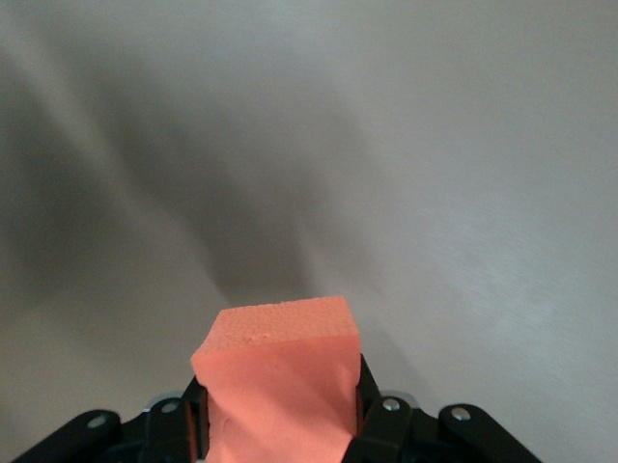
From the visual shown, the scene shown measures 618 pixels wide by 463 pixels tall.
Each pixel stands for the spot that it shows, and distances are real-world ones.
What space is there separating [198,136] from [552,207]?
0.24 meters

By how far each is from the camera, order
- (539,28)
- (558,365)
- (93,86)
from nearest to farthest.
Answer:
(539,28), (558,365), (93,86)

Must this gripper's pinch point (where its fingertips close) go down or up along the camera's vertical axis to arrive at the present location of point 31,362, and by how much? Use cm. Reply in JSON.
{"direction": "down", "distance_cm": 5.1}

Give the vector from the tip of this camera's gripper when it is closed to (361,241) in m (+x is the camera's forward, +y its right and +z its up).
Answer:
(0.094, 0.045, 0.054)

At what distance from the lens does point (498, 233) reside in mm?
242

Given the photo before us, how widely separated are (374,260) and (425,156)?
77mm

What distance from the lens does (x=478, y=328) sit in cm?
25.2

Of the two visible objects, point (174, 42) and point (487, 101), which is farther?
point (174, 42)

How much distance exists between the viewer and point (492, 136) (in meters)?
0.23

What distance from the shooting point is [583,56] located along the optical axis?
22.0 centimetres

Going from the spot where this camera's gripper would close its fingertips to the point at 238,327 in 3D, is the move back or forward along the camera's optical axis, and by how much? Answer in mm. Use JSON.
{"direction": "back", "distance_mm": 25}

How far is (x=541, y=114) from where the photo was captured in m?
0.23

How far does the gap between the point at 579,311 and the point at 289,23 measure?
267 mm

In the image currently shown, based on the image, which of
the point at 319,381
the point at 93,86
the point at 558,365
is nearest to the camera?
the point at 319,381

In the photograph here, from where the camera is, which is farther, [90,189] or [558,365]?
[90,189]

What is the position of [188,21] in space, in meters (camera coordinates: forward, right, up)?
(0.256, -0.085, 0.146)

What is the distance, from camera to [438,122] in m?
0.24

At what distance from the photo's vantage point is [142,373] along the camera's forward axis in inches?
11.85

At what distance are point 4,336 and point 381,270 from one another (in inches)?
12.78

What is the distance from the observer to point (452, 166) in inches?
9.48

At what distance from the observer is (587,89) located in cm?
22.2

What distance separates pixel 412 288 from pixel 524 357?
0.287ft

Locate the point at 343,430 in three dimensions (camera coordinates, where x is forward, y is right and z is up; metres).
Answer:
(0.128, 0.011, -0.068)

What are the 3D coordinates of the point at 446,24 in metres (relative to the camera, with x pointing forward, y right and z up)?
(0.230, 0.084, 0.130)

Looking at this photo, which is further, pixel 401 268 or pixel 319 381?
pixel 401 268

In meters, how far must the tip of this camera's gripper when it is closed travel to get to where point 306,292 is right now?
0.11

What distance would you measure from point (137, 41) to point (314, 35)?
0.419 ft
